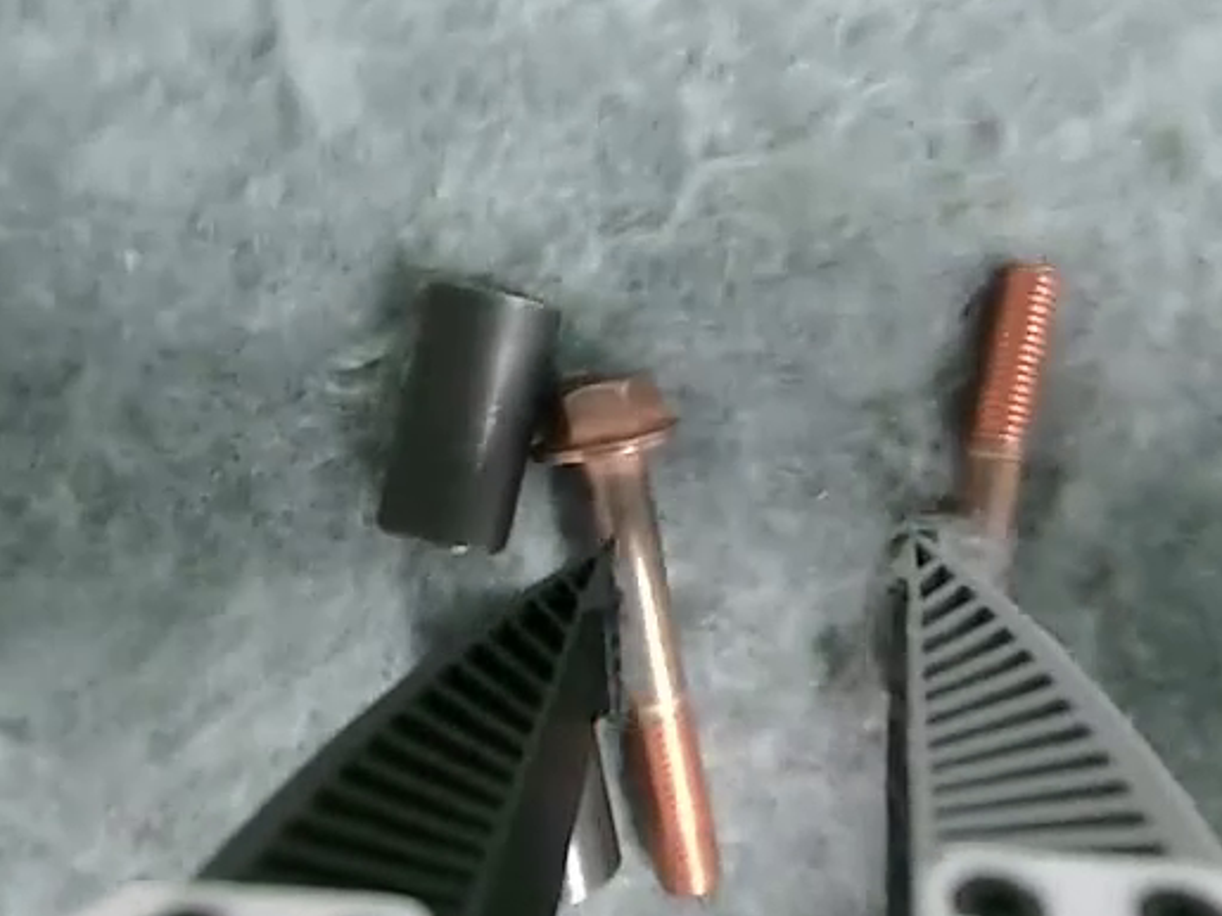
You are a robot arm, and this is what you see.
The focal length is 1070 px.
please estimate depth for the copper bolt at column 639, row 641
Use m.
Around 0.145 metres.
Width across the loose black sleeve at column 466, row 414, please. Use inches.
Roughly 0.8 inches.
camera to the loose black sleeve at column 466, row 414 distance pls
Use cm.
Close to 13.6 centimetres.
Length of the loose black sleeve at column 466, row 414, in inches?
Probably 1.3 inches.
